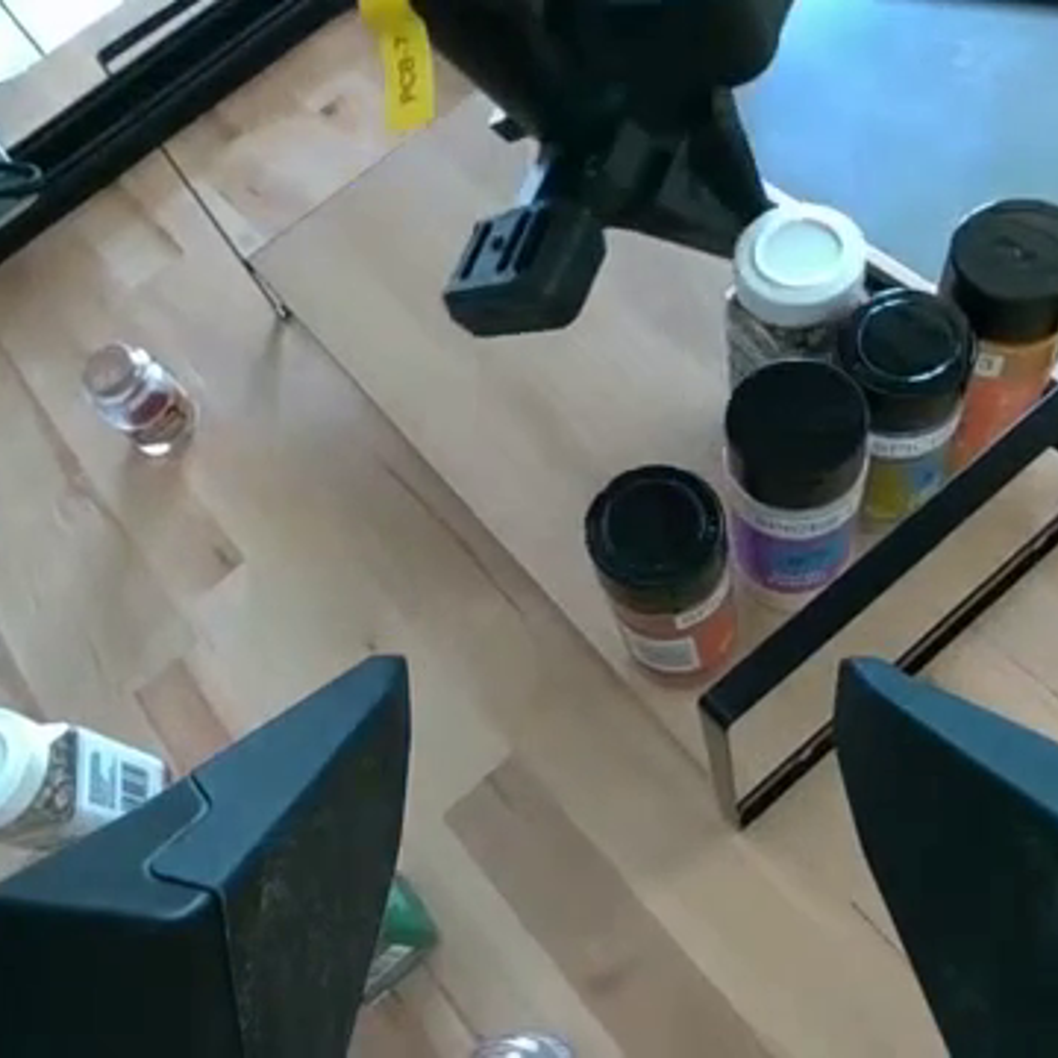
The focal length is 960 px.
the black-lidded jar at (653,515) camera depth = 0.30 m
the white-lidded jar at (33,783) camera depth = 0.37 m
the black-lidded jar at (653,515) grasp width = 0.04 m
